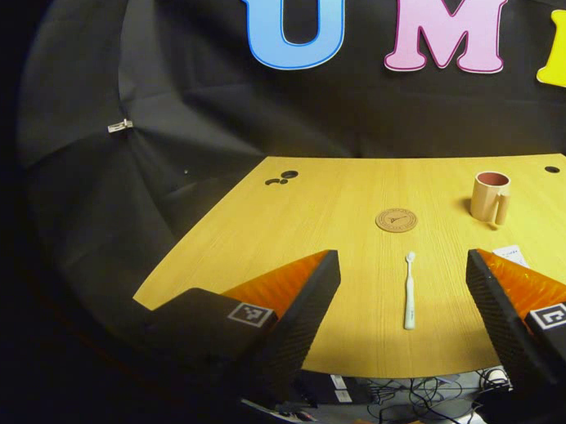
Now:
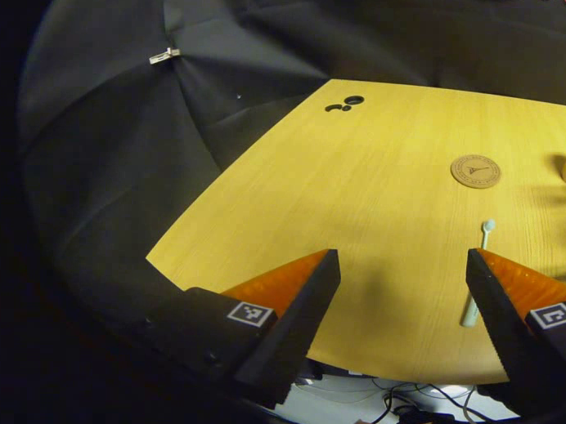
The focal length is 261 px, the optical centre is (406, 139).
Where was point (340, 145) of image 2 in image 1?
[282, 211]
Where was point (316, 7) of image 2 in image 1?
[252, 90]
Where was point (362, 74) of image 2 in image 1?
[294, 151]
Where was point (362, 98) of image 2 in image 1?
[296, 172]
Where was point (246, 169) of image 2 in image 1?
[206, 233]
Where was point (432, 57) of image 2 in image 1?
[351, 131]
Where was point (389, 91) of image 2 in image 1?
[319, 165]
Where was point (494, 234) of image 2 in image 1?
[416, 263]
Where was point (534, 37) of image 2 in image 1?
[435, 103]
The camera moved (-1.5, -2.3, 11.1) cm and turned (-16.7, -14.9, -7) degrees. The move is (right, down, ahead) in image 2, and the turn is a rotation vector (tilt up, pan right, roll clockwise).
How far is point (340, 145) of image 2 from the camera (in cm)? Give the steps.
Match in image 1: (282, 211)
Lens distortion: too large to triangulate
Estimated depth: about 49.1 cm
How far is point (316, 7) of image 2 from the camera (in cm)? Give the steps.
Match in image 1: (252, 90)
Lens distortion: too large to triangulate
Estimated depth: about 56.8 cm
